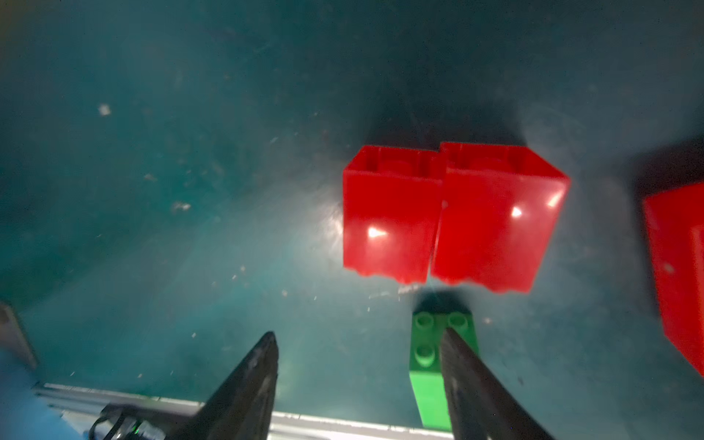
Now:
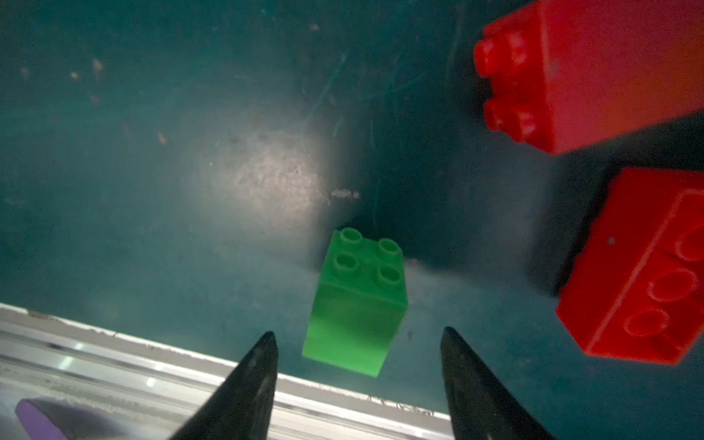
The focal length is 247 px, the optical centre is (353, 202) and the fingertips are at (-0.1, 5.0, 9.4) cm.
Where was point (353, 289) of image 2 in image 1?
[438, 376]
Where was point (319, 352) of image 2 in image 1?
[433, 420]
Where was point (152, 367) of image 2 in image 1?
[330, 437]
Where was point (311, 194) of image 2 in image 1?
[385, 297]
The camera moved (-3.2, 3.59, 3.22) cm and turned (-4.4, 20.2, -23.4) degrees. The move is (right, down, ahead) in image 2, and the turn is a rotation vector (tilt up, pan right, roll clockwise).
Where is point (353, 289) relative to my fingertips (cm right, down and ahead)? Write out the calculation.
Match in image 1: (438, 376)
Lens distortion: small
Without the rotation = (438, 376) rotated by (4.4, -20.2, 23.4) degrees = (281, 349)
Disparity in x = 281 − 353 = -72 px
Pixels from centre = 281 − 353 = -72 px
Depth = (focal length × move right − pixels from centre × move ahead) ÷ disparity = (247 × (-3.2) − (-72) × 3.22) ÷ (-72) = (-790.4 − (-231.84)) ÷ (-72) = -558.56 ÷ (-72) = 7.8 cm
Right of the camera ≈ 0.0 cm
Down from the camera ≈ 2.5 cm
From the fingertips = (right, down, depth) − fingertips = (0.0, 2.5, 7.8) − (-0.1, 5.0, 9.4) = (0.1, -2.5, -1.6) cm
Between the fingers? no
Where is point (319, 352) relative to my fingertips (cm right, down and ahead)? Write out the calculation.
Match in image 1: (433, 420)
Lens distortion: small, but non-square pixels can throw off triangulation
Depth by eye ≈ 9.7 cm
Right of the camera ≈ -1.3 cm
Down from the camera ≈ 5.5 cm
From the fingertips = (right, down, depth) − fingertips = (-1.3, 5.5, 9.7) − (-0.1, 5.0, 9.4) = (-1.2, 0.5, 0.3) cm
Between the fingers? yes
